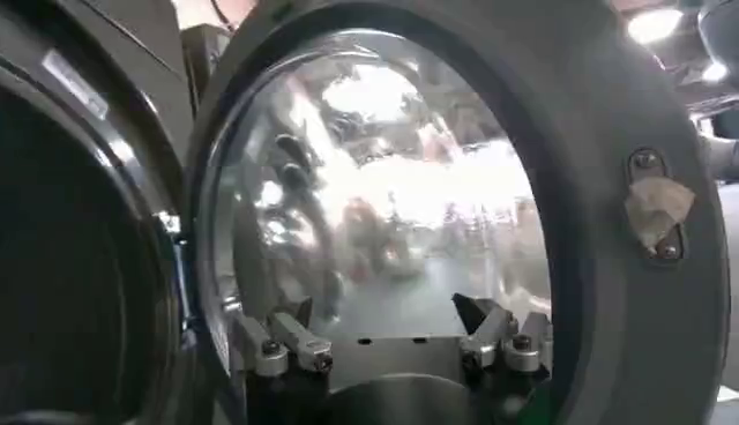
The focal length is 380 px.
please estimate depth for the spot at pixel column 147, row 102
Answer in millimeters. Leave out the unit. 477
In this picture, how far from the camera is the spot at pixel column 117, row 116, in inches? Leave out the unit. 17.3
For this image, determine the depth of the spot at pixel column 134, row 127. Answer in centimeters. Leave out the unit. 45.6
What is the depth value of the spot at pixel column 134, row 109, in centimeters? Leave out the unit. 45.8
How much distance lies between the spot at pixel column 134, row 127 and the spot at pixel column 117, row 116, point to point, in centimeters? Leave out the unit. 2.2
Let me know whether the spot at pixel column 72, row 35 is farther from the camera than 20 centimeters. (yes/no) Yes.
